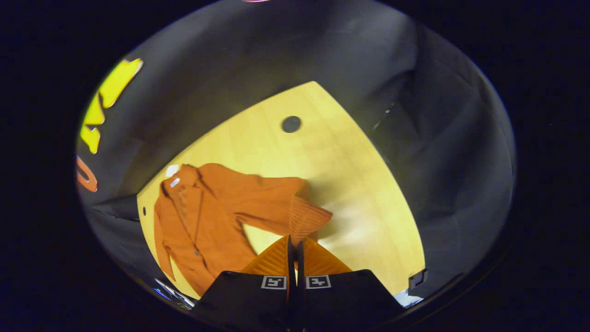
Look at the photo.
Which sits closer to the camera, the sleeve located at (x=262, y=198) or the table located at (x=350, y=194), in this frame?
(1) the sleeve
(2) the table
2
